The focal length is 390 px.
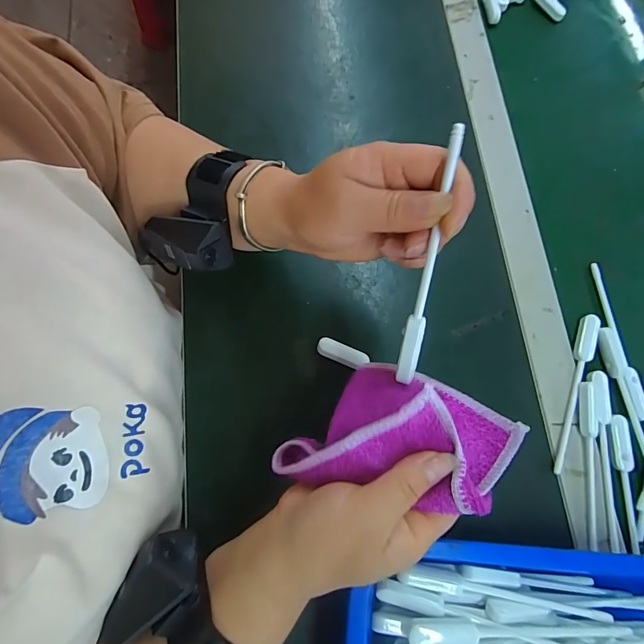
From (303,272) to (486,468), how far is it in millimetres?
212

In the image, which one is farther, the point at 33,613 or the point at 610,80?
the point at 610,80

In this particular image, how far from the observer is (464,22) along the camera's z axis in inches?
17.37

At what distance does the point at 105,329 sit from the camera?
0.216 metres

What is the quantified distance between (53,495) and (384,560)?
17.3cm

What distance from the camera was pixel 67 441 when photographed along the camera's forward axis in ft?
0.685

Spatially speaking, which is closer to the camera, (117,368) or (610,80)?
(117,368)

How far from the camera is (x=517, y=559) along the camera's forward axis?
10.32 inches

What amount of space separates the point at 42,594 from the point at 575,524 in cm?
35.1

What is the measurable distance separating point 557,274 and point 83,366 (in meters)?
0.390

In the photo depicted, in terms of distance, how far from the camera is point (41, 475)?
196mm

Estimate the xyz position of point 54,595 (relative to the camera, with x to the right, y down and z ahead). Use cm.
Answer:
(-12.4, 12.7, 18.1)

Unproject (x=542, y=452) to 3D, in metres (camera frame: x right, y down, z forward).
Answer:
(0.182, 0.108, 0.321)

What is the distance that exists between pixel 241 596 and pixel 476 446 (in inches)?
5.98

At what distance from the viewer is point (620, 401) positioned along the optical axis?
33.2 centimetres

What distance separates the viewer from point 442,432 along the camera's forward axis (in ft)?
0.721

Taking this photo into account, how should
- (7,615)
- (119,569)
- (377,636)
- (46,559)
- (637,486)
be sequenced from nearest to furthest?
(7,615)
(46,559)
(119,569)
(377,636)
(637,486)

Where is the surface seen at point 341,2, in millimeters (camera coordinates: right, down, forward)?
(22, -360, 438)

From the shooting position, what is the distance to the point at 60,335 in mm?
194

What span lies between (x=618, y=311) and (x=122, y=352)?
0.414 metres

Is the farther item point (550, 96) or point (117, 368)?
point (550, 96)

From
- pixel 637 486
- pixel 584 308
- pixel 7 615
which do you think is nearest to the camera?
pixel 7 615

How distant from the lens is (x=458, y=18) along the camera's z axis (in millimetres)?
443
